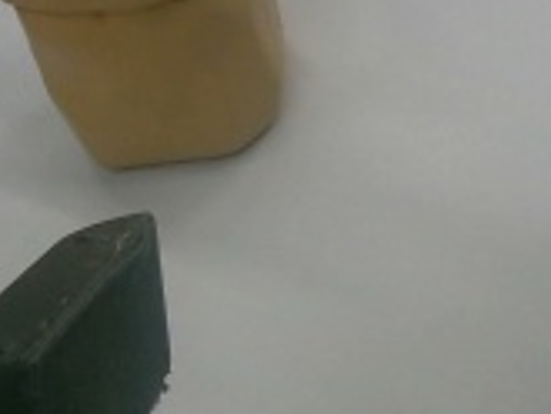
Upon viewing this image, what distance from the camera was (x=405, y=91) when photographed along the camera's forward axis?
0.239 m

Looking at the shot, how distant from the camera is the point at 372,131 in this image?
9.00 inches

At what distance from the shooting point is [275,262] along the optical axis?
0.200m

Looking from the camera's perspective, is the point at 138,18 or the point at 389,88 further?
the point at 389,88

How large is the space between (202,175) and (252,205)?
0.022 metres

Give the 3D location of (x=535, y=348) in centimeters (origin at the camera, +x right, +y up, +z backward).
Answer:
(6.2, -3.4, -16.5)

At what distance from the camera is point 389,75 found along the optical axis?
246mm

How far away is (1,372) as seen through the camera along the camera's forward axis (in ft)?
0.225

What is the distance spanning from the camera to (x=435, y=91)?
9.32 inches

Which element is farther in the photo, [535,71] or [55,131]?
[55,131]

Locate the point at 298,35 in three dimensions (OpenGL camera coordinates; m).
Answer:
(0.010, 0.062, -0.271)

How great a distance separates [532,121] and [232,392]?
0.404ft

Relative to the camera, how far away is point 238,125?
0.222m

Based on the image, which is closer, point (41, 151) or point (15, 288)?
point (15, 288)

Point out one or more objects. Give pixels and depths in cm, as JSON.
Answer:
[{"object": "holder", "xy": [135, 18], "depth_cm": 19.1}]

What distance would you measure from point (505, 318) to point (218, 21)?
0.351 feet

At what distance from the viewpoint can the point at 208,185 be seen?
225 millimetres
